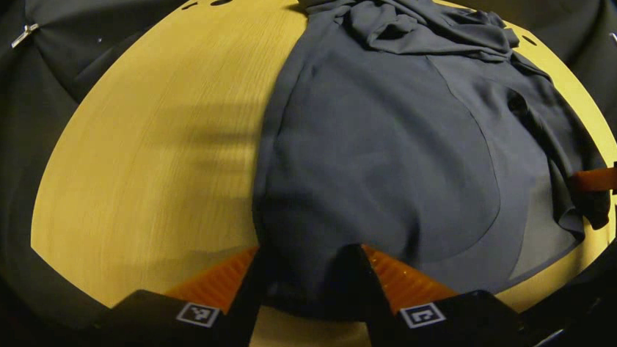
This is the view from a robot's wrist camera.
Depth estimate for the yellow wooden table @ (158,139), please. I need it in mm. approx. 188 millimeters
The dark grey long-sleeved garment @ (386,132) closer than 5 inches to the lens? no
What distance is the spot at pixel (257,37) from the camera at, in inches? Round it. approx. 10 inches
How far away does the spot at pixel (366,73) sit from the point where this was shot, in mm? approx. 212 millimeters
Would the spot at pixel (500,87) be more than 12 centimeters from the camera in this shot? yes
